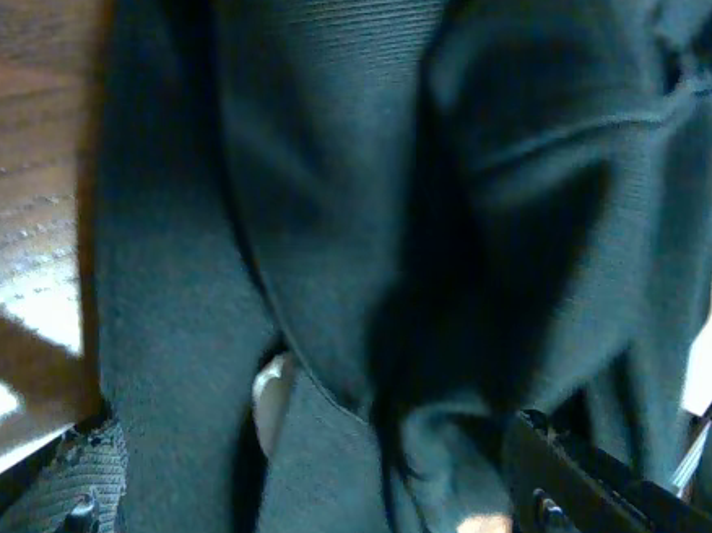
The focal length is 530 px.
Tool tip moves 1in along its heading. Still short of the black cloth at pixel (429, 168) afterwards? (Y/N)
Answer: Y.
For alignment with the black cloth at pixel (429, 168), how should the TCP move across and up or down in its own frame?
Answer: Right: 1.1in; up: 1.4in.
